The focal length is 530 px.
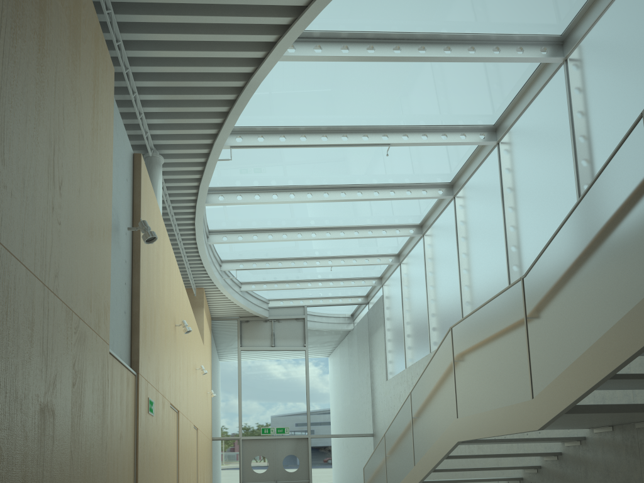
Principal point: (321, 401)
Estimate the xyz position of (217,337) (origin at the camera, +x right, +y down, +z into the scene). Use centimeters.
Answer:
(-306, -187, 1561)

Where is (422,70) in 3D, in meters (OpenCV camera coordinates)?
(1.24, -4.08, 6.59)

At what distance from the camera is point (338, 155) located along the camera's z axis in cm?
833

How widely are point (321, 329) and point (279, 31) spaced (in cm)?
1103

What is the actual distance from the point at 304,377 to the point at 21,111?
13.6m

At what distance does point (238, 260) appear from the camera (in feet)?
40.6

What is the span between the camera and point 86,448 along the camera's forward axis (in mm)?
3080

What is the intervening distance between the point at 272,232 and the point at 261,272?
103 inches

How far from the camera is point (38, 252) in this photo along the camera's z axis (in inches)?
94.4

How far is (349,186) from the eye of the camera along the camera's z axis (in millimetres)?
9347

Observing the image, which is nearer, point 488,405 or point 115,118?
point 115,118

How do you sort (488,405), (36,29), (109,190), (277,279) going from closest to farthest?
(36,29), (109,190), (488,405), (277,279)

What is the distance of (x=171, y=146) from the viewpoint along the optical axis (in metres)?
6.88

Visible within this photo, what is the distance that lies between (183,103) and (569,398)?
17.3 ft

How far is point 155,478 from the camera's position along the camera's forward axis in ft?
17.8

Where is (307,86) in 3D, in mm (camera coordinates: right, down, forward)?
(-184, -3926, 6661)

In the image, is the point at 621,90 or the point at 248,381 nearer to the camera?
the point at 621,90

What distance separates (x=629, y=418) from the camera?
4638 millimetres

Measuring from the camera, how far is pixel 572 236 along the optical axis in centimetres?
367

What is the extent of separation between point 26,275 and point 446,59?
228 inches

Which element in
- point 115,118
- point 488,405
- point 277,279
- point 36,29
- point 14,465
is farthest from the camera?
point 277,279

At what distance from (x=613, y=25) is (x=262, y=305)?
36.6 ft
